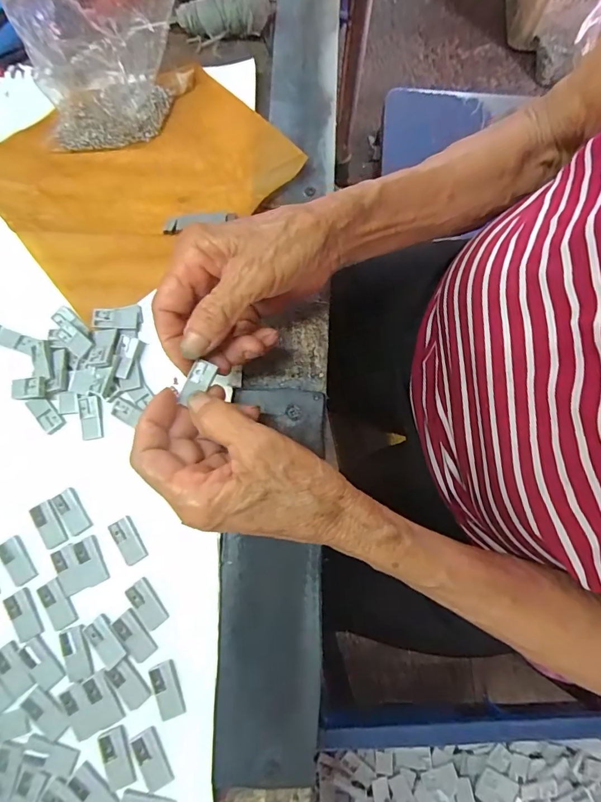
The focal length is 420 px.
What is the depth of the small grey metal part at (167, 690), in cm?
23.6
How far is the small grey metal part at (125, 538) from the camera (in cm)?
25.7
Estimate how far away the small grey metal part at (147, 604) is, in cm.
24.8
